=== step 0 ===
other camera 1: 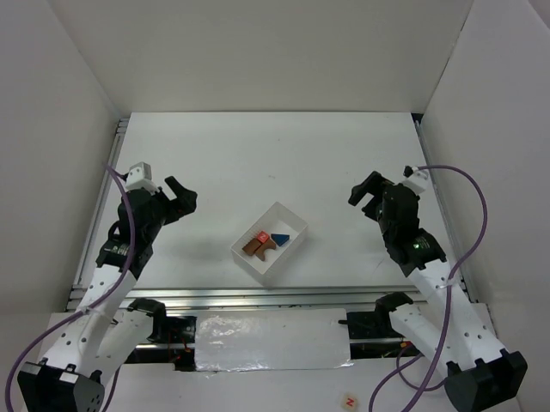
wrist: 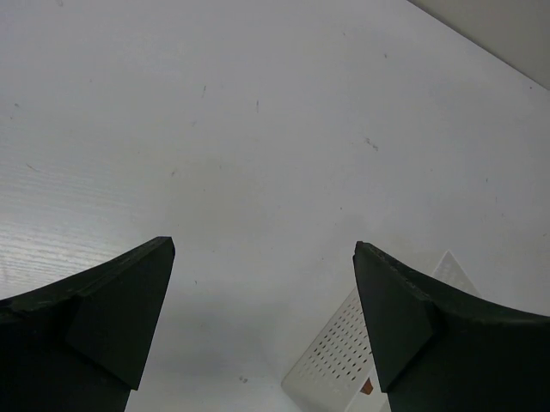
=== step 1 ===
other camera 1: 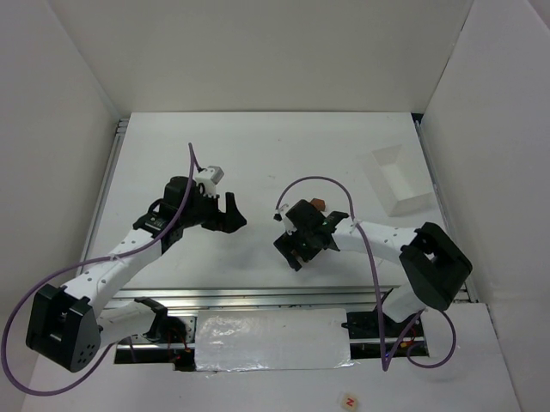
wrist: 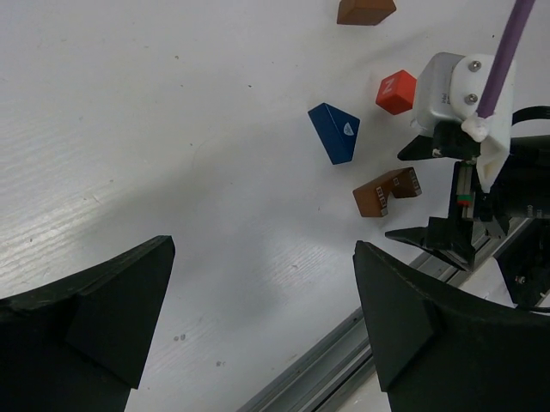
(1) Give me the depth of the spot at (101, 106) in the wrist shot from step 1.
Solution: I'd say 24cm.
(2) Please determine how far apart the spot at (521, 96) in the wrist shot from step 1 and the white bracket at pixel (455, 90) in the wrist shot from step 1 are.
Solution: It comes to 40cm.
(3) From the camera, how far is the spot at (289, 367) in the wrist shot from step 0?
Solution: Approximately 35cm.
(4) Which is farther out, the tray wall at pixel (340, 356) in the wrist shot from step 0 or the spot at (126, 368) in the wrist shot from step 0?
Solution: That's the tray wall at pixel (340, 356) in the wrist shot from step 0.
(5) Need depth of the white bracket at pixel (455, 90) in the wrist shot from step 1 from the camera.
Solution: It's 17cm away.
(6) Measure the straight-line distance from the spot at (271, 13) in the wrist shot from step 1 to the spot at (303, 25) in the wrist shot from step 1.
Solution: I get 3cm.
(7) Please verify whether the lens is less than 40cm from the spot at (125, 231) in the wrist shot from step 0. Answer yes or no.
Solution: Yes.
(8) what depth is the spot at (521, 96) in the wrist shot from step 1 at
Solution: Maybe 46cm.
